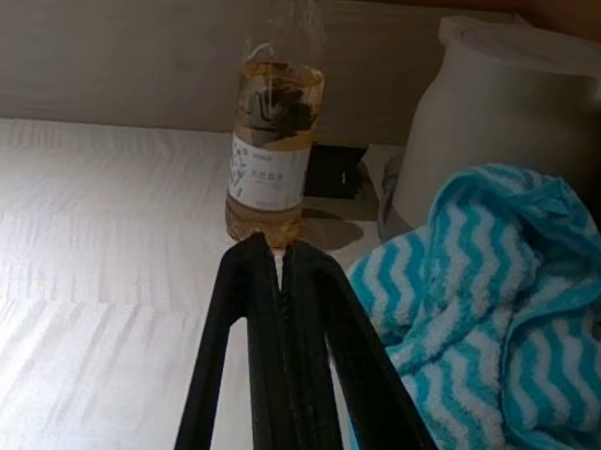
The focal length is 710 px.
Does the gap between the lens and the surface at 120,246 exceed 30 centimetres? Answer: yes
